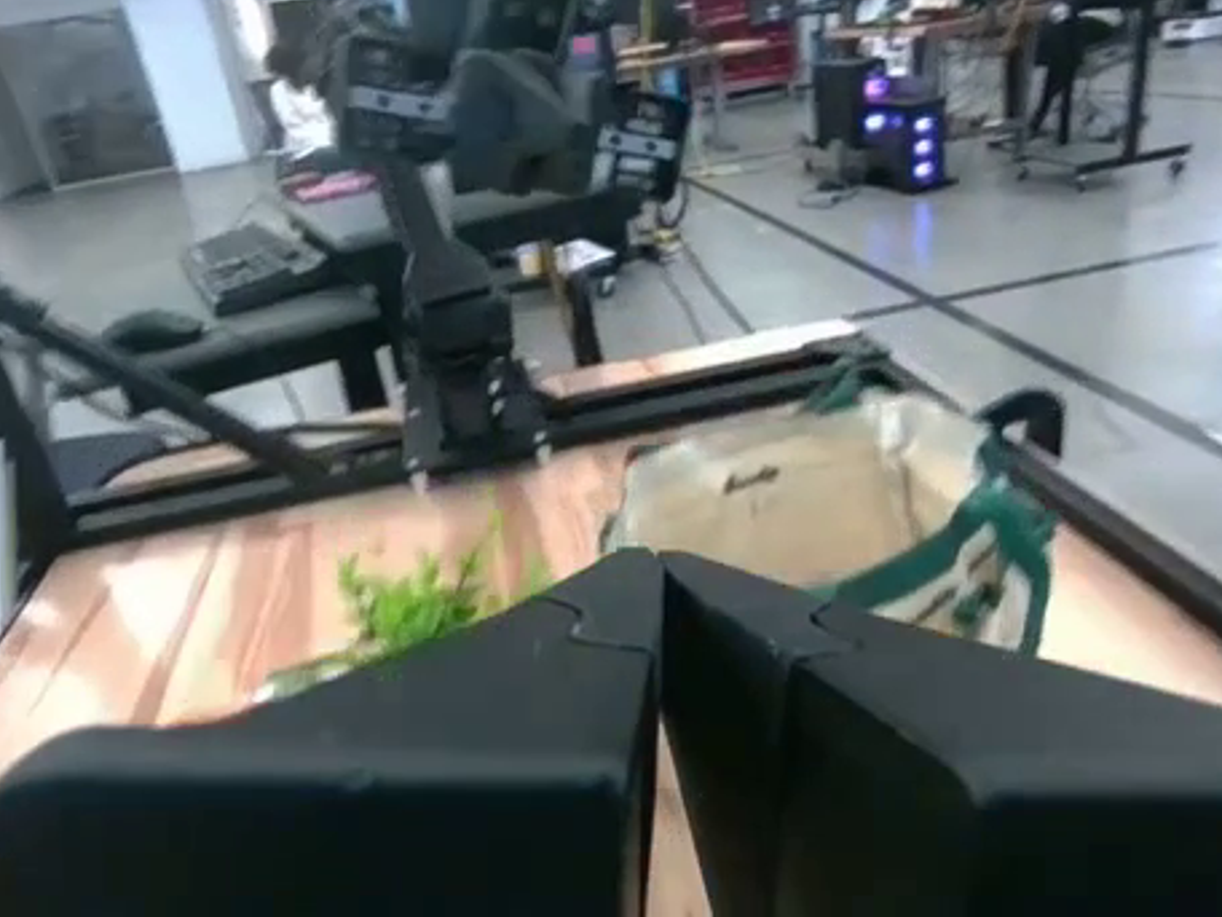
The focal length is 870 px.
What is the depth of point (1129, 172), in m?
4.465
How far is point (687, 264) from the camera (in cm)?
414.9
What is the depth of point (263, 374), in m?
1.000
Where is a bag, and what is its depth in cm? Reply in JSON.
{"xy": [845, 497], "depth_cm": 46.6}
